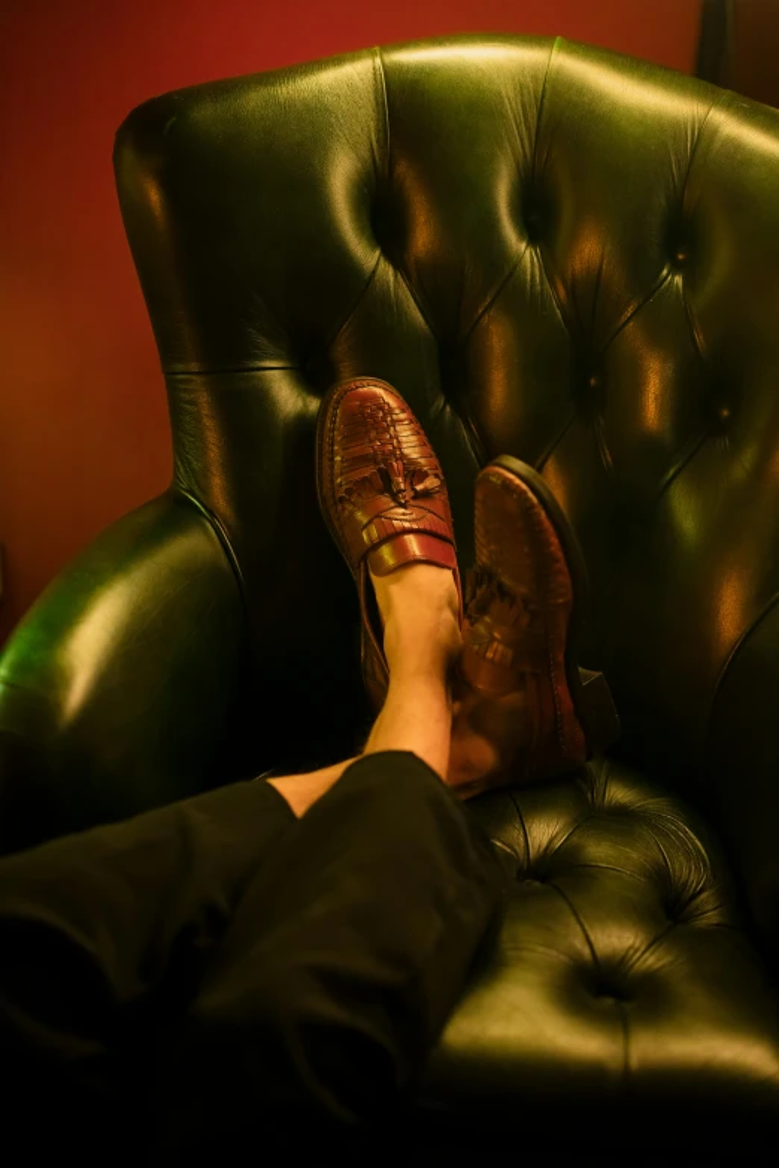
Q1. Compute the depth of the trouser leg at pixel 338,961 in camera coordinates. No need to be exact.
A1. Approximately 1.0 m.

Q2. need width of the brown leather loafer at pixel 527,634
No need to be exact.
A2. Best guess: 0.1 m.

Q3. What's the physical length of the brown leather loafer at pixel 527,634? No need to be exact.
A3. Estimated 0.3 m.

